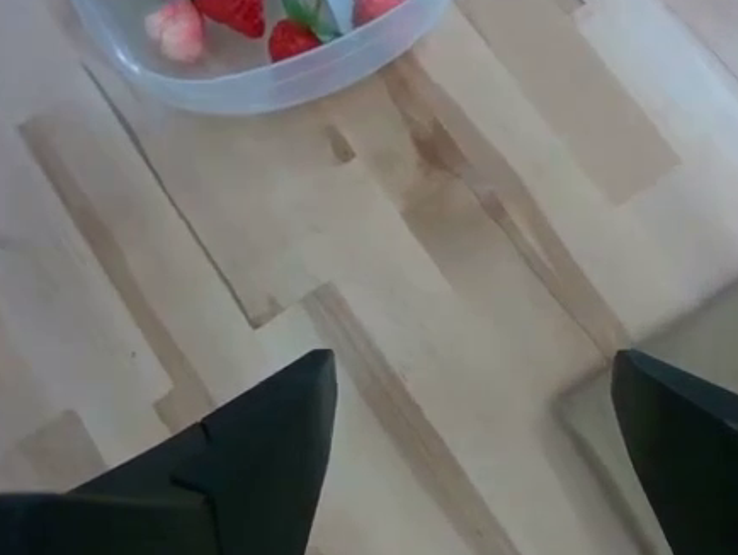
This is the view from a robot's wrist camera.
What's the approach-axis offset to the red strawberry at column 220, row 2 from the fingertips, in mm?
About 190 mm, forward only.

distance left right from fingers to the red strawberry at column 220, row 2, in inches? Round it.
Something like 4 in left.

